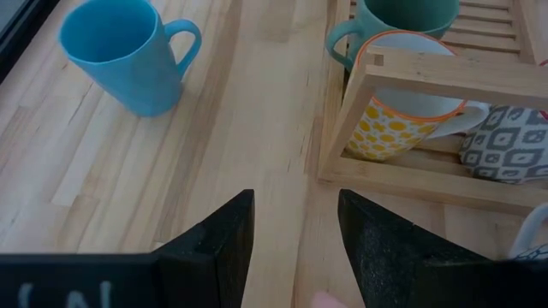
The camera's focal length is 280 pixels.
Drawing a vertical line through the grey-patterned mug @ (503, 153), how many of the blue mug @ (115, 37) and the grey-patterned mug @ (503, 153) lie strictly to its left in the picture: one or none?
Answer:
one
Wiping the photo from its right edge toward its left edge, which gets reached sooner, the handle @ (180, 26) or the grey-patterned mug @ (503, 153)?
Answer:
the grey-patterned mug
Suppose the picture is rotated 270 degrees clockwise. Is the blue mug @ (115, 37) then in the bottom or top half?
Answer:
bottom
